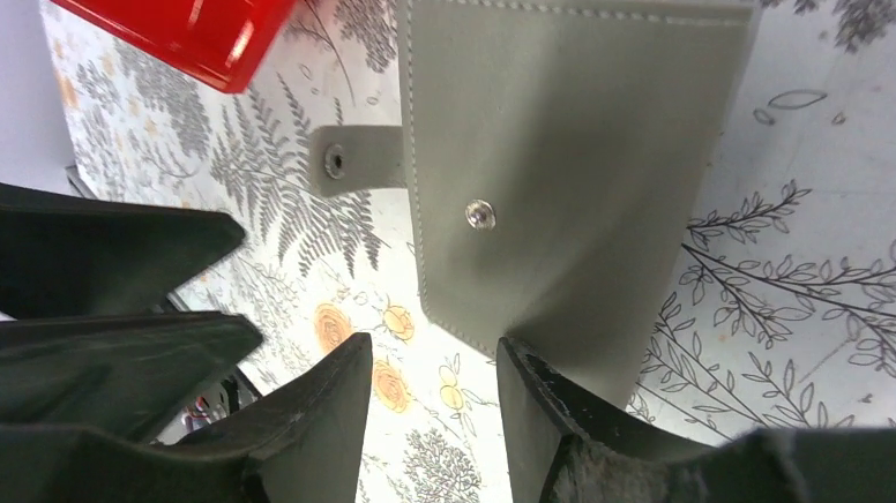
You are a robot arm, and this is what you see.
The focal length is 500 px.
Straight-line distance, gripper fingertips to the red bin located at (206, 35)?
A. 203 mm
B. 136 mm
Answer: B
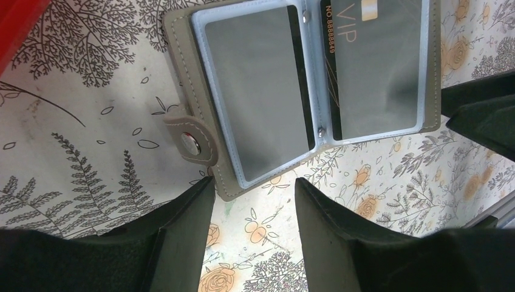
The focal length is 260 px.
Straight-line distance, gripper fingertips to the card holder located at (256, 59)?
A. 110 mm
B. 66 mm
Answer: B
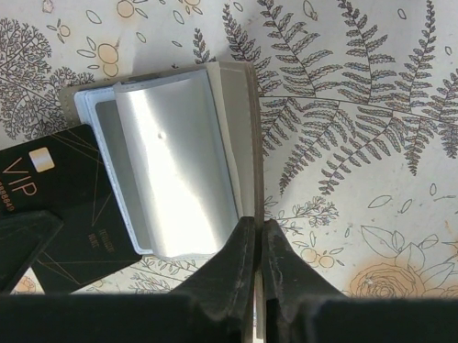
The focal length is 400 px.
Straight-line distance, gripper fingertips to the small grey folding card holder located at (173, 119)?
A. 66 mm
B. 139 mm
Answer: A
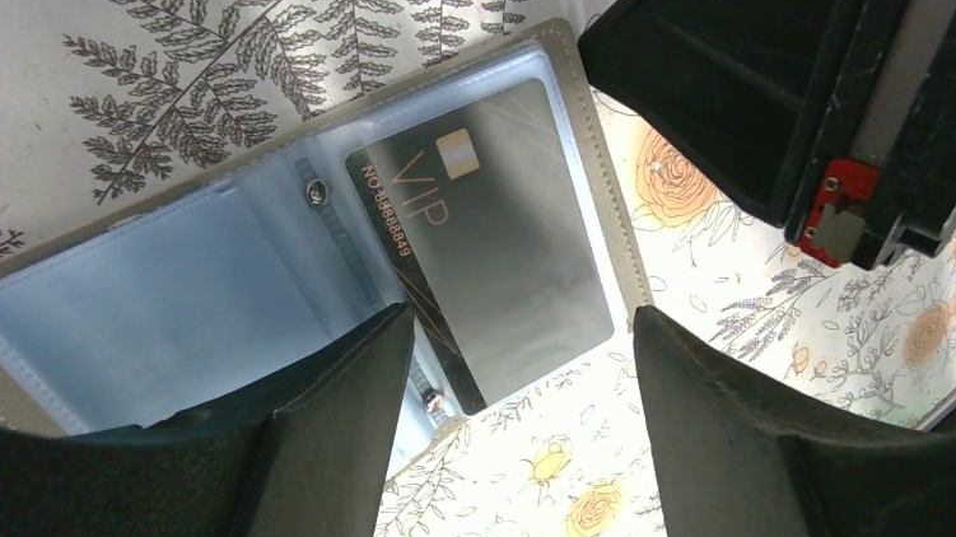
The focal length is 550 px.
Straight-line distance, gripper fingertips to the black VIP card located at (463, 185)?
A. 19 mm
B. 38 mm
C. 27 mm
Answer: B
